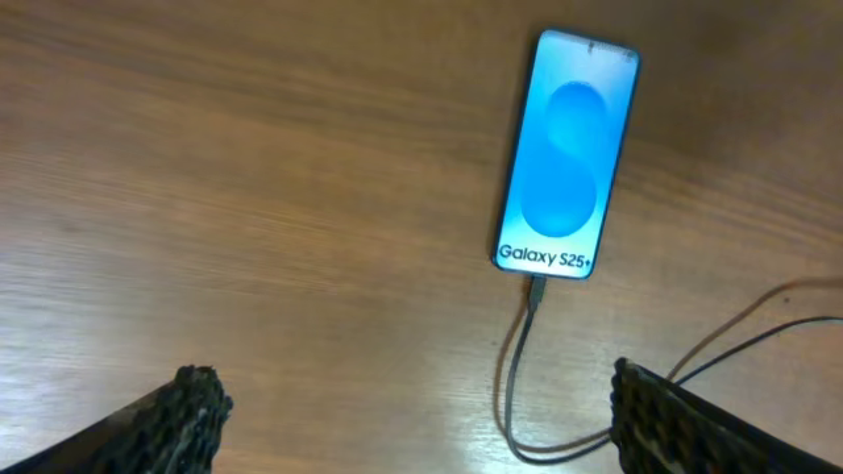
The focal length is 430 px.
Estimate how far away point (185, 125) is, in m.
0.245
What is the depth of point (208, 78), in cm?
24.3
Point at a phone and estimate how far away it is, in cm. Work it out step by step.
Position in the image: (584, 74)
Opposite edges: (540, 274), (591, 39)
Size in the image = √((591 − 540)² + (274 − 39)²) = 240 px
Real size ≈ 15.7 cm
Distance = focal length × real size ÷ size in the image = 430 × 15.7 ÷ 240 = 28.1 cm
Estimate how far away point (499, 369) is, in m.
0.312
